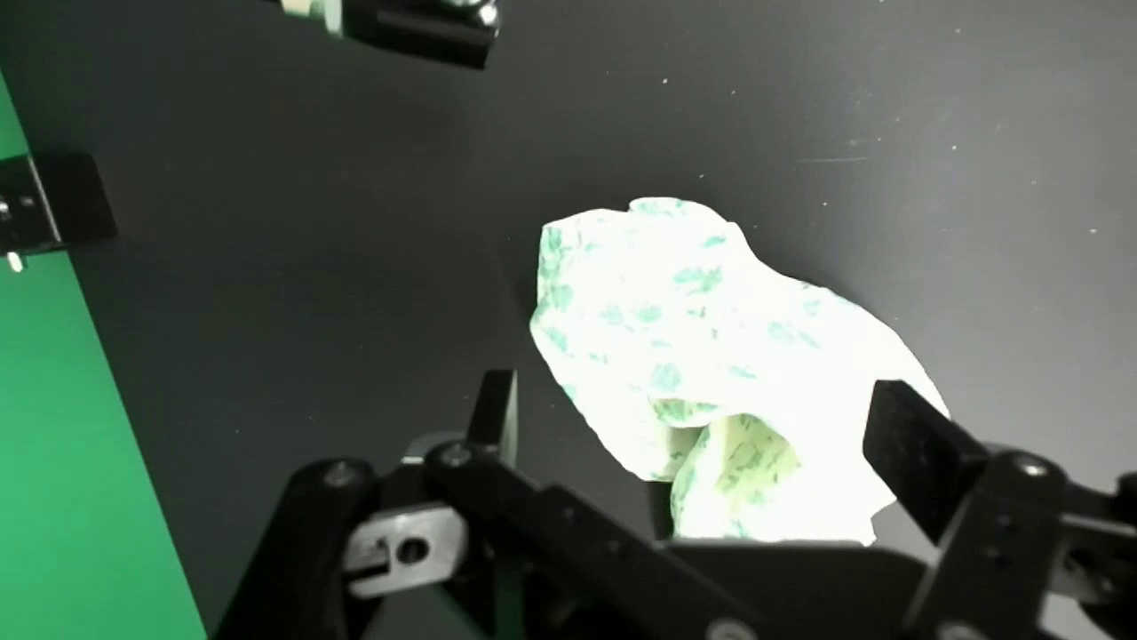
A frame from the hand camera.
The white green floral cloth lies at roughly 24cm from the camera.
